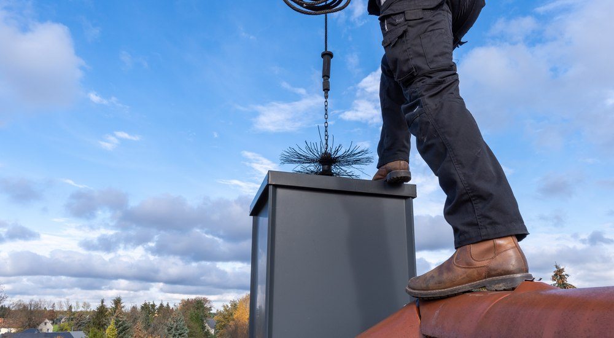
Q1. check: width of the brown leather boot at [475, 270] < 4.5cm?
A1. nope

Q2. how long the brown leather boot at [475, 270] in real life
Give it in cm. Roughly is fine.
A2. 30cm

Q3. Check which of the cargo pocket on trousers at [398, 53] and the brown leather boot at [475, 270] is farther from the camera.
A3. the cargo pocket on trousers

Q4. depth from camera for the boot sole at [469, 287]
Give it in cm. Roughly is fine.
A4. 144cm

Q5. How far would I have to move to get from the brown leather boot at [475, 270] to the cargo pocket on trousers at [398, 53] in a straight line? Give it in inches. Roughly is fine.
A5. 26in

